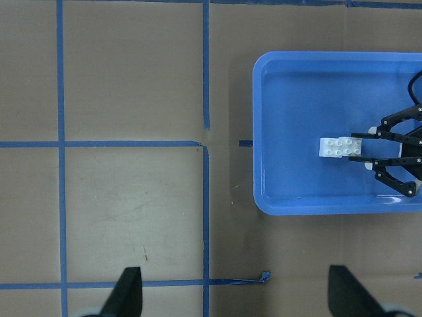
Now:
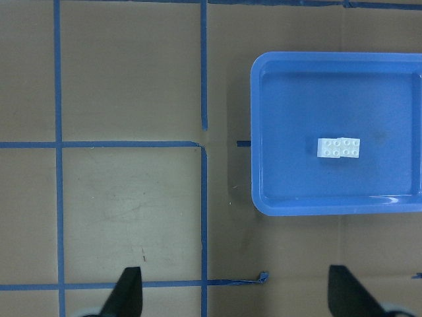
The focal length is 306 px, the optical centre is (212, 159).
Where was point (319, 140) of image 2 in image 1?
[321, 139]
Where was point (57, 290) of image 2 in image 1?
[59, 289]
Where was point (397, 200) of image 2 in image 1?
[399, 200]
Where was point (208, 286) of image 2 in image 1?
[209, 286]
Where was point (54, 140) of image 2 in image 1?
[57, 139]
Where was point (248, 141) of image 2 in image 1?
[250, 141]
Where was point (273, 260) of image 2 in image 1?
[275, 260]
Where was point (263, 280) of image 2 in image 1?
[265, 279]
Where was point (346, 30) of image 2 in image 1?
[348, 29]
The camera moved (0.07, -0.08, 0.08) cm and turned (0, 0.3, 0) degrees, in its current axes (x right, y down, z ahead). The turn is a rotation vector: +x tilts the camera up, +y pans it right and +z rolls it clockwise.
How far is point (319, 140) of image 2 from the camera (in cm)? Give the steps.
In image 1: (321, 139)
Lens distortion: small
With the camera's turn undone = (321, 139) rotated by (0, -0.3, 0) degrees = (319, 139)
Shift in y = 139 − 140 = -1 px, too small to triangulate
Estimated depth ≈ 51.9 cm
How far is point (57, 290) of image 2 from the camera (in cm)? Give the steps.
In image 1: (59, 289)
Lens distortion: small
With the camera's turn undone = (59, 289) rotated by (0, -0.3, 0) degrees = (57, 289)
Shift in y = 289 − 290 = -1 px, too small to triangulate
Estimated depth ≈ 51.5 cm
